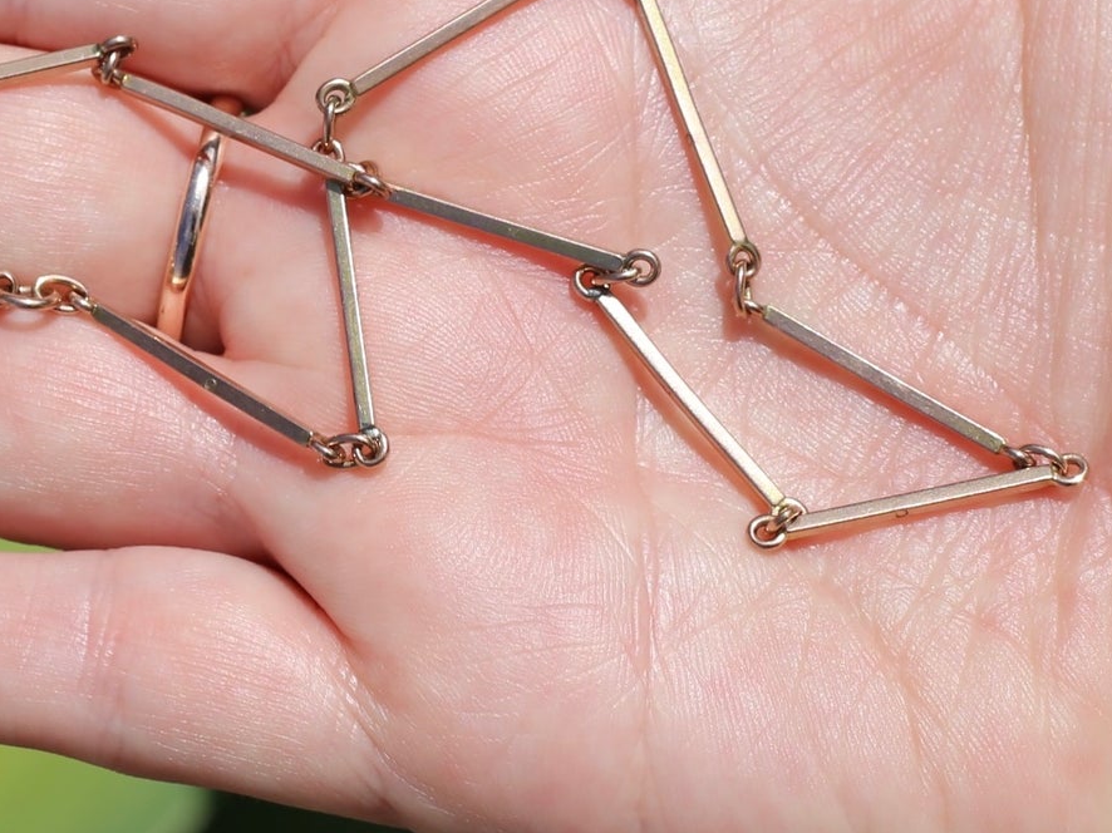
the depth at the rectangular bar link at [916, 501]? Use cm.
Approximately 19.3 centimetres.
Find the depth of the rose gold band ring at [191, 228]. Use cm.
Approximately 20.5 centimetres.
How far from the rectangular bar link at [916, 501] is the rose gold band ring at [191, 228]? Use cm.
Approximately 6.0 centimetres.
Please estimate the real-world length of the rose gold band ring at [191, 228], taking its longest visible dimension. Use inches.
Approximately 0.8 inches.
